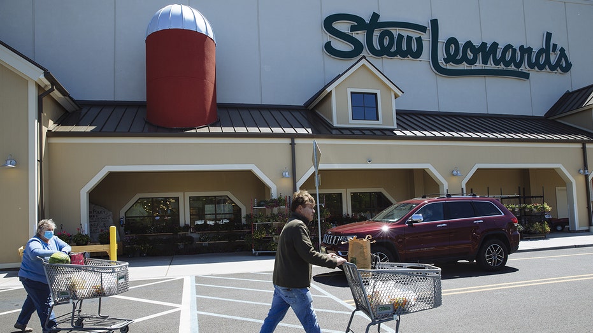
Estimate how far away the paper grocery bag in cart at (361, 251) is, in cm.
459.4
